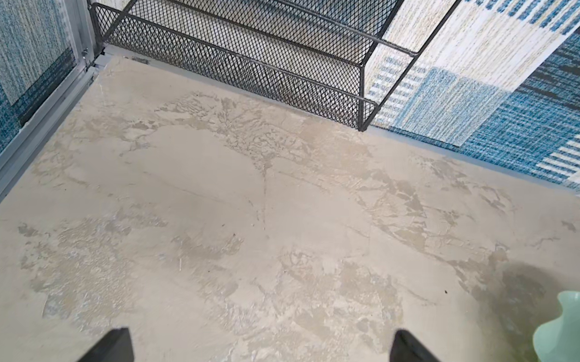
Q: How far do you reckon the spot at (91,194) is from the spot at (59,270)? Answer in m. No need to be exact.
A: 0.08 m
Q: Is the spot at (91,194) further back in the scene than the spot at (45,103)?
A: no
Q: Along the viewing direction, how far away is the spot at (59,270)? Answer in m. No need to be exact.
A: 0.26 m
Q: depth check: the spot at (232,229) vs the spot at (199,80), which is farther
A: the spot at (199,80)
